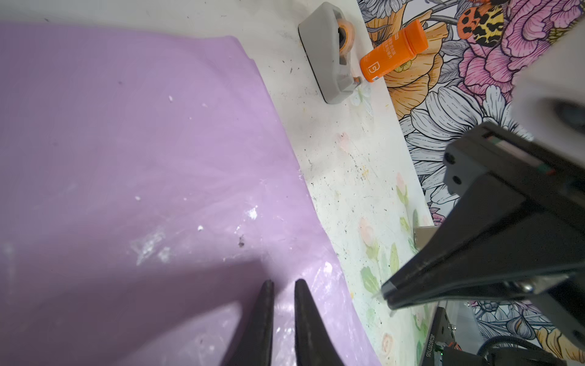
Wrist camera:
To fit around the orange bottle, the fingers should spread 5 cm.
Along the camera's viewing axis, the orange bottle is 37 cm out.
